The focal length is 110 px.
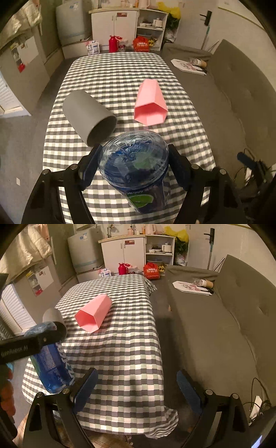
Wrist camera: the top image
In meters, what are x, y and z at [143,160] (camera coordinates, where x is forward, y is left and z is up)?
(0.079, -0.007, -0.034)

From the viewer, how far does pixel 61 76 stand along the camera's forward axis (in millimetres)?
1101

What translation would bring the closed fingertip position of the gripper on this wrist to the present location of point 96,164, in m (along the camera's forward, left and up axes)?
(-0.042, 0.035, -0.009)

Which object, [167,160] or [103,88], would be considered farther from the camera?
[103,88]

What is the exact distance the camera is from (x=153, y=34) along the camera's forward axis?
1468mm

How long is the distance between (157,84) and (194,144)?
159 mm

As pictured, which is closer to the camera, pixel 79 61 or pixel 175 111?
pixel 175 111

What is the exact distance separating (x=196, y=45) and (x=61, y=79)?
187.7 cm

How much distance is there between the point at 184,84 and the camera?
649 mm

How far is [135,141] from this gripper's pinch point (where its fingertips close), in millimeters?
35

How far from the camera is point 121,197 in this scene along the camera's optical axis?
5.71 inches

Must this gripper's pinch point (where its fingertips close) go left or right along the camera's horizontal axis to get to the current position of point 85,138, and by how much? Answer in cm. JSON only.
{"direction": "left", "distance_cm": 7.4}

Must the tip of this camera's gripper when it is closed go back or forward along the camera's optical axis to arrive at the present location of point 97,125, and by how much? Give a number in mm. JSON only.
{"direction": "forward", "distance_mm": 74}

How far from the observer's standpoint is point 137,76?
1.040 ft

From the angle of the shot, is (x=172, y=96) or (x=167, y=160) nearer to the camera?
(x=167, y=160)

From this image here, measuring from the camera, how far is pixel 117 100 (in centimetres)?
25.7

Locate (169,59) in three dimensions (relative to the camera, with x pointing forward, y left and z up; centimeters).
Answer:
(83.2, -32.9, 53.8)

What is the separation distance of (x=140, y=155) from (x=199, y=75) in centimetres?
97.5

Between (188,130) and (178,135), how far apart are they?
0.104 feet

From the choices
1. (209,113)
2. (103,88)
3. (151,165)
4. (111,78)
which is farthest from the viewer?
(209,113)

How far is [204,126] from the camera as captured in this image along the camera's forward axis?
18.96 inches

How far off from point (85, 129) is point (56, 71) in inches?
65.52

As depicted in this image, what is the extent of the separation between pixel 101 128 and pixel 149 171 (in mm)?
154

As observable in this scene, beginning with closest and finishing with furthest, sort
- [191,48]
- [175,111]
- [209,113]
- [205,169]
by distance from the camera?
[205,169]
[175,111]
[209,113]
[191,48]

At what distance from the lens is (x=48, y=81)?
1.025 meters

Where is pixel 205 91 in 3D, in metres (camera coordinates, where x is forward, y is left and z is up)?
(0.635, -0.531, 0.192)

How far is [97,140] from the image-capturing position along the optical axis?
0.629 ft
